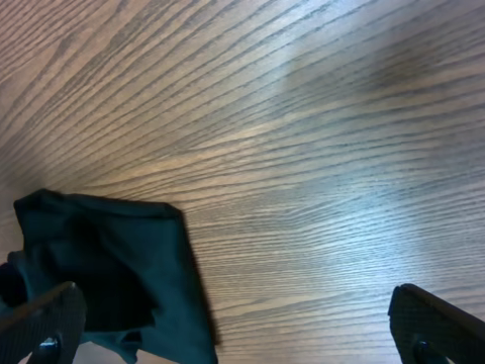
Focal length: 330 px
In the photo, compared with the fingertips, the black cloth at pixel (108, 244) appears higher.
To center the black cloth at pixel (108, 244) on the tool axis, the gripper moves 131 millimeters left and 125 millimeters down.
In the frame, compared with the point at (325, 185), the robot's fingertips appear lower.
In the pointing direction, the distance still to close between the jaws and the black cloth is 202 millimeters.
